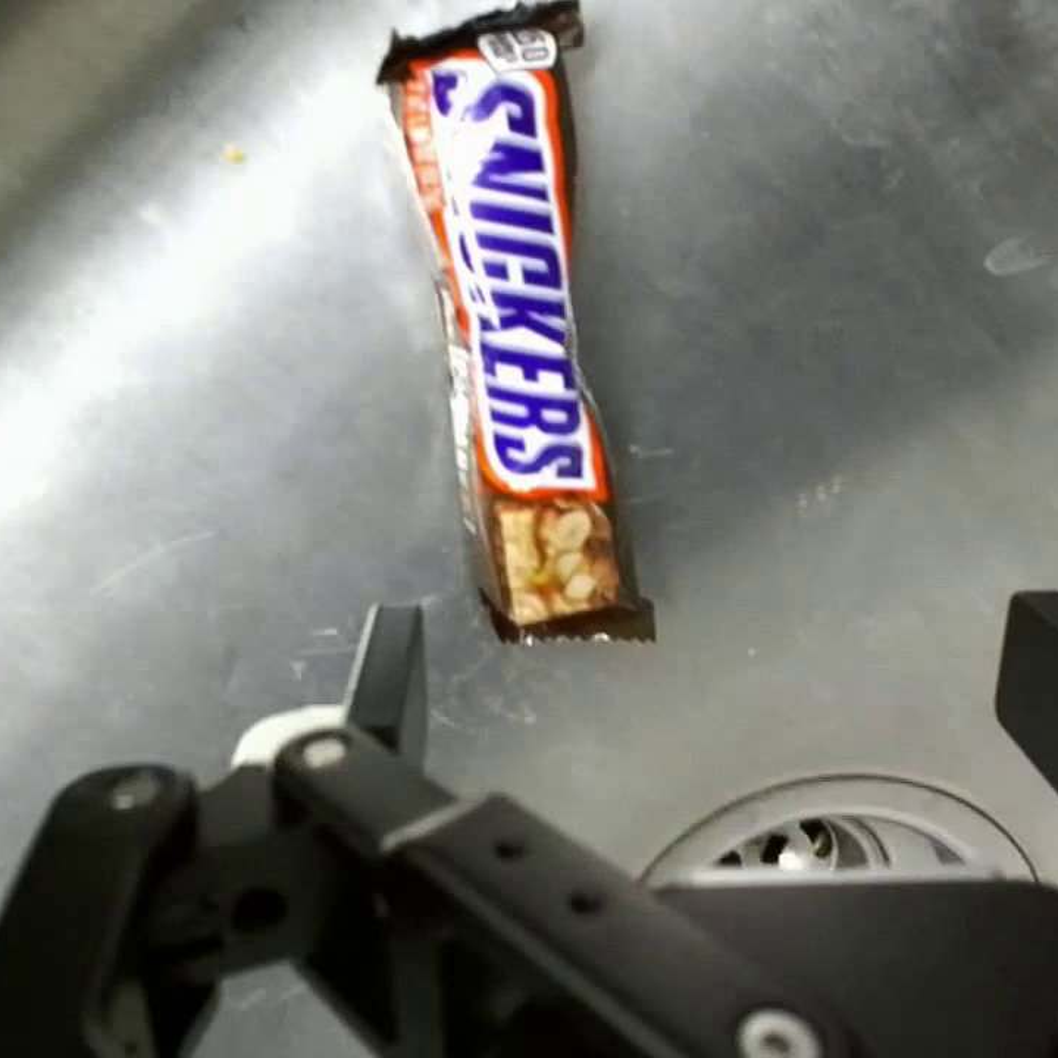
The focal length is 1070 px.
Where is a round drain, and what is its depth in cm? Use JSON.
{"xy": [830, 825], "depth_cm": 26.1}
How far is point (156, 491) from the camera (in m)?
0.222
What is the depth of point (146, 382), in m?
0.215
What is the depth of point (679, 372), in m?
0.221
